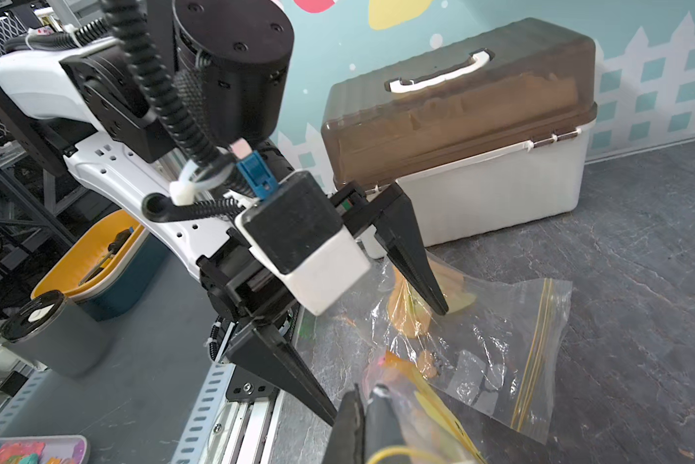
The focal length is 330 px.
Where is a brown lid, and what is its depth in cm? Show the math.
Location: (402, 123)
Endpoints: (323, 139), (594, 61)
Size in pixels = √((594 − 323)² + (139 − 61)²) = 282 px
Physical size ≈ 31.7 cm
Depth = focal length × physical size ÷ size in pixels = 330 × 31.7 ÷ 282 = 37.1 cm
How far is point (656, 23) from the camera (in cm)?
50.3
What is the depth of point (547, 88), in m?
0.386
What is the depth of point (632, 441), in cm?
27.8
